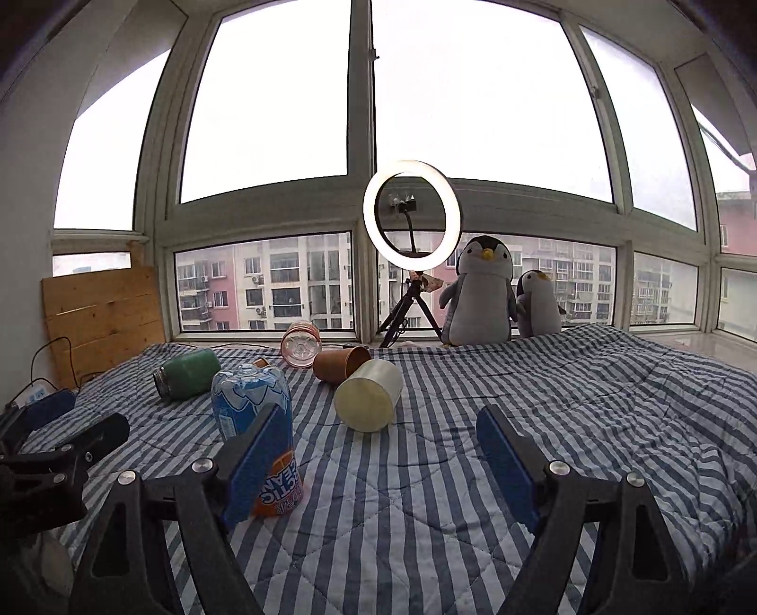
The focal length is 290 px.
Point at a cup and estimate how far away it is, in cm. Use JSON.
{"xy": [366, 398], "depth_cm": 34.3}
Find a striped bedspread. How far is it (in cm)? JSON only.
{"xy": [403, 522], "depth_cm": 20.3}
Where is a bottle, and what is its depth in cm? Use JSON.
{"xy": [185, 376], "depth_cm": 41.1}
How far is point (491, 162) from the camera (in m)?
0.73
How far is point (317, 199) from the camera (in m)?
0.72
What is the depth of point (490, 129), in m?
0.71
